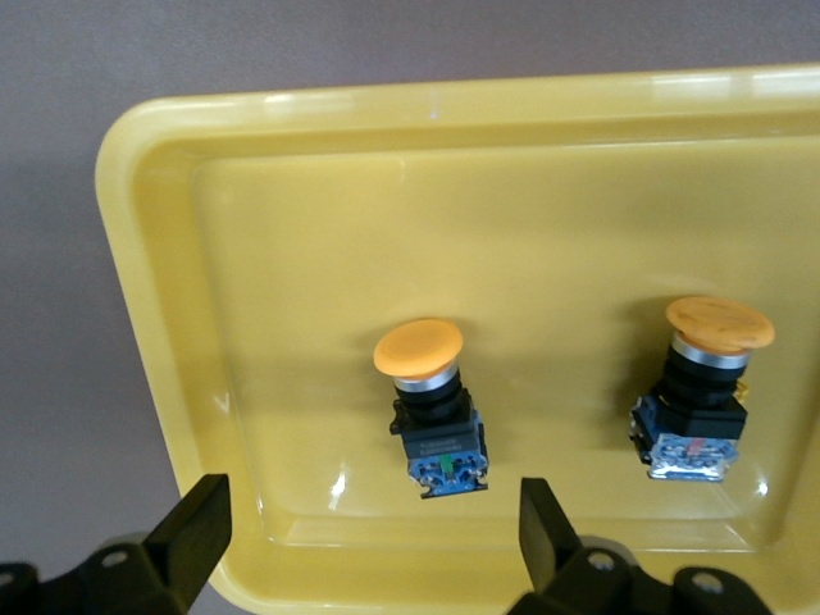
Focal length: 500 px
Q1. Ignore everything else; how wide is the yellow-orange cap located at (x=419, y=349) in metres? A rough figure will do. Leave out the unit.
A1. 0.04

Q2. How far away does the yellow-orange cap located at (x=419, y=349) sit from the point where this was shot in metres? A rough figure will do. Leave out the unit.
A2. 0.21

